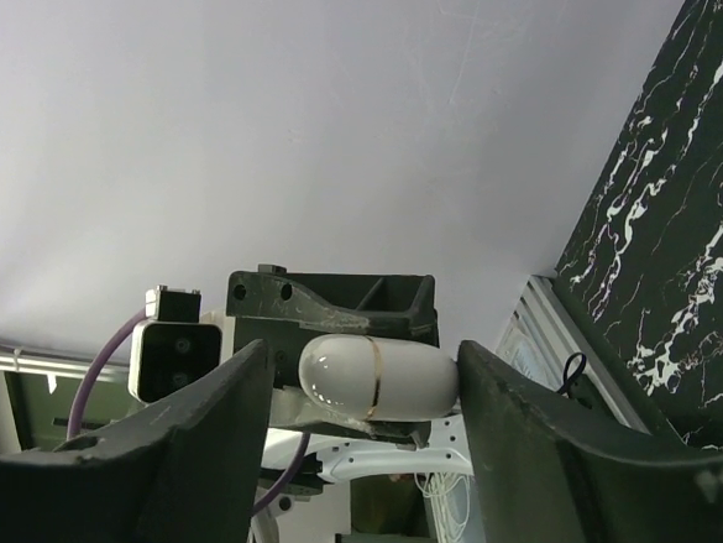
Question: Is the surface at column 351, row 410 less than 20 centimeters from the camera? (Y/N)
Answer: Y

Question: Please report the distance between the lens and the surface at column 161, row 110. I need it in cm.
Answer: About 62.1 centimeters

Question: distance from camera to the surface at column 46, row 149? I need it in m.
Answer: About 0.640 meters

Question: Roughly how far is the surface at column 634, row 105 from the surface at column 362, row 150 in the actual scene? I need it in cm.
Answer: About 34.5 centimeters

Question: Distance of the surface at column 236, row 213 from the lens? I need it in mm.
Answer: About 702 millimeters

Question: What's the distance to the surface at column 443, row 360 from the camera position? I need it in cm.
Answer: About 13.4 centimeters

